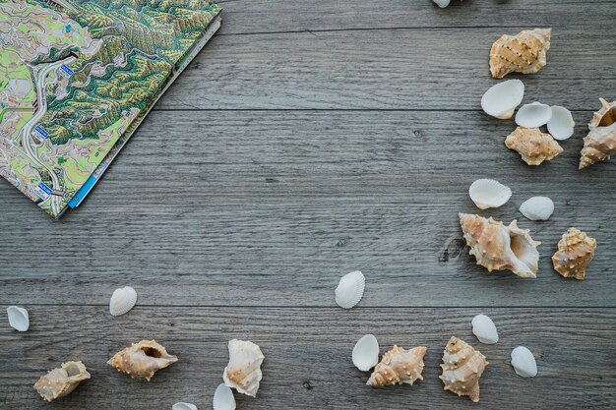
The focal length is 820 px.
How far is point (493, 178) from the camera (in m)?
0.603
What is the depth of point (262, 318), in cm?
60.3
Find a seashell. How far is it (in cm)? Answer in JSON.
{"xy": [501, 245], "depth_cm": 57.5}
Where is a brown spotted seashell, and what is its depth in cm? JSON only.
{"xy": [462, 369], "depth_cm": 57.5}
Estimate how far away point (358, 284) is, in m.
0.594
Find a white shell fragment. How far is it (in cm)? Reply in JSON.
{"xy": [503, 98], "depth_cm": 60.6}
